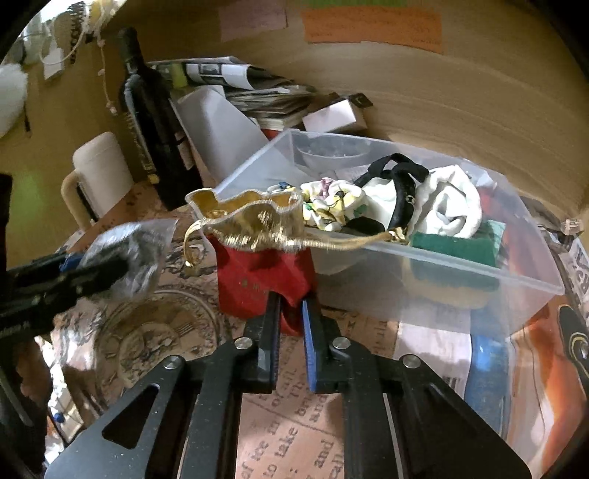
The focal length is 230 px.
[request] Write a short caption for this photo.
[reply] A robot gripper holds a red and gold pouch beside a clear bin of fabric items.
[request] Quick one: point [142, 373] or point [205, 64], which is farther out from the camera?
[reply] point [205, 64]
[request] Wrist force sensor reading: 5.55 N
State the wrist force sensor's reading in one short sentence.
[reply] The wrist force sensor reads 5.55 N.
[request] Which one's nearer, point [170, 202] or the floral scrunchie @ [331, 206]?
[reply] the floral scrunchie @ [331, 206]
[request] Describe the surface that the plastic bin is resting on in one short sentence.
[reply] It is a tabletop covered with a printed pattern that includes pictures and lettering.
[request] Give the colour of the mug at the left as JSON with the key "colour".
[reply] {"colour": "white"}
[request] is the camera less than 9cm away from point [469, 185]
Return a boolean.
[reply] false
